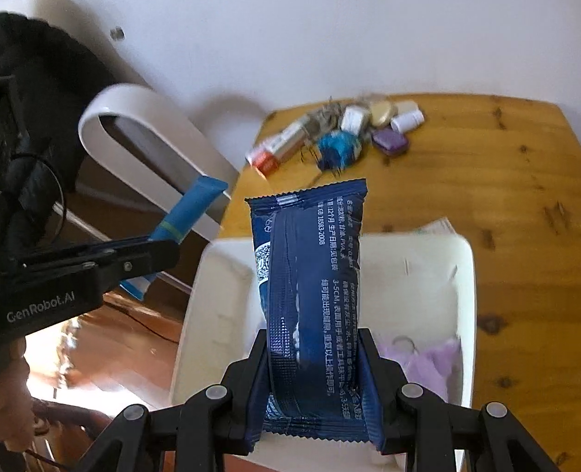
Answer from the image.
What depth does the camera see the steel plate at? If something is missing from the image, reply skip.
skip
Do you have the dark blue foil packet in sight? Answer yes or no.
yes
